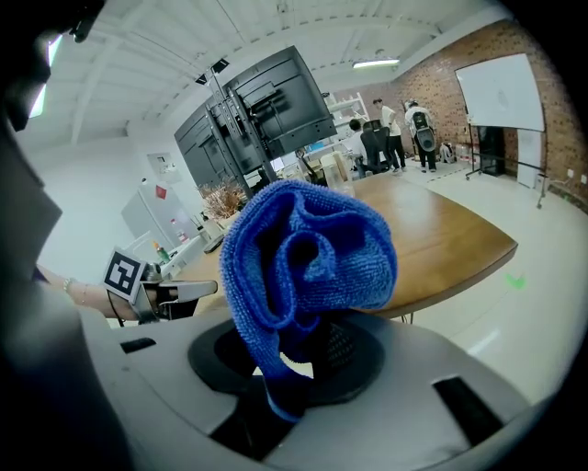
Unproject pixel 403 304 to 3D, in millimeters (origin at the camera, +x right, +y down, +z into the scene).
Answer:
(123, 79, 118)

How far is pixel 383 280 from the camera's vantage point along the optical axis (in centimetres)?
6.5

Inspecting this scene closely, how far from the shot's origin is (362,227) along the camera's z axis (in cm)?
6.8

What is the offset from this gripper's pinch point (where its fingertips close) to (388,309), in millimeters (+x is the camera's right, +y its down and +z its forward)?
(114, 33, 19)

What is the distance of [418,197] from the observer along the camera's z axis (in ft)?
0.92

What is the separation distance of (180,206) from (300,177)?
191.8cm

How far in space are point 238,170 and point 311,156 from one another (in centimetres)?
262.7

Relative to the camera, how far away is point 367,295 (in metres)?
0.07

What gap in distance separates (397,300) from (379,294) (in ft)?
0.33

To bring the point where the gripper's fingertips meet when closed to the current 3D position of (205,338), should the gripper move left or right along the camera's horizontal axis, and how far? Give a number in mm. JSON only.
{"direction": "left", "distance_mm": 34}

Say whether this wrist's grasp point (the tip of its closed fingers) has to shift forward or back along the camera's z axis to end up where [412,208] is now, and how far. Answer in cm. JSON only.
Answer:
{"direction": "forward", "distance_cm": 15.0}

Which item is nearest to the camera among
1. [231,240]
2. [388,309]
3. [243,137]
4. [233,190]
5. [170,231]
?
[231,240]

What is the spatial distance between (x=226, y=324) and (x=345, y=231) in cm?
8.2

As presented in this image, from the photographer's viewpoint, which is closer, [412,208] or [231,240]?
[231,240]

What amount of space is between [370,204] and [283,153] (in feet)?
2.19

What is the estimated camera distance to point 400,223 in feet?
0.79

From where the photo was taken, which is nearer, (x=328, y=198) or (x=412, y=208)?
(x=328, y=198)

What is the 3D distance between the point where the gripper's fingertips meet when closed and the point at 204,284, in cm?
18.8

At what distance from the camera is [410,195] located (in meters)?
0.30

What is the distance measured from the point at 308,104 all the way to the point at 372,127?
5.350ft

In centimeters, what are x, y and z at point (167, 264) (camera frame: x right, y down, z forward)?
(-81.6, 20.4, 71.4)

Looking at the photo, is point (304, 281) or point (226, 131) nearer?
point (304, 281)

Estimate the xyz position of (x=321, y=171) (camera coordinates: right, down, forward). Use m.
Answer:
(0.533, -1.150, 2.431)

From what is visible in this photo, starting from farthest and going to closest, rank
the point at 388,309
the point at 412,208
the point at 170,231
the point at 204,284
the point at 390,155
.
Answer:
the point at 390,155 > the point at 170,231 > the point at 412,208 > the point at 204,284 > the point at 388,309

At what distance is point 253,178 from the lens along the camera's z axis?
1.86m

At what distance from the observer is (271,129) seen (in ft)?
2.42

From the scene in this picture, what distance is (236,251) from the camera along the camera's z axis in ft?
0.20
